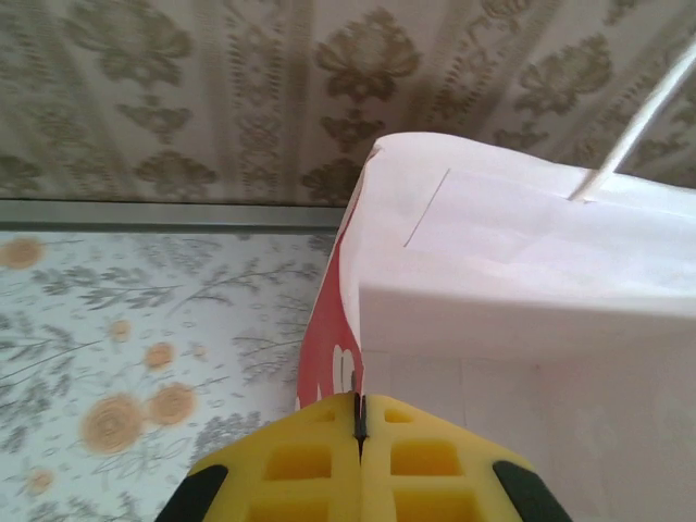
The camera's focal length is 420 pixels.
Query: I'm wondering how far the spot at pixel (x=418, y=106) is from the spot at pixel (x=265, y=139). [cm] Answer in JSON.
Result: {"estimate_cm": 12.0}
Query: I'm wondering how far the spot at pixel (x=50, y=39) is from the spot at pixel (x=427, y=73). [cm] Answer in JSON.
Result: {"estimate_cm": 22.8}
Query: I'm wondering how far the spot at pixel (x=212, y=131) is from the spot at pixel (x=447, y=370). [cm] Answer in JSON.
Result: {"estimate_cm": 26.6}
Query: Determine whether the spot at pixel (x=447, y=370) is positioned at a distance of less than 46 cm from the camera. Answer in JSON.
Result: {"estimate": true}
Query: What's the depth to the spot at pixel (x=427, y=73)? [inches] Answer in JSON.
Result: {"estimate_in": 11.1}
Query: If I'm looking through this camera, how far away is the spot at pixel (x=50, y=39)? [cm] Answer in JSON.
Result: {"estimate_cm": 24.2}
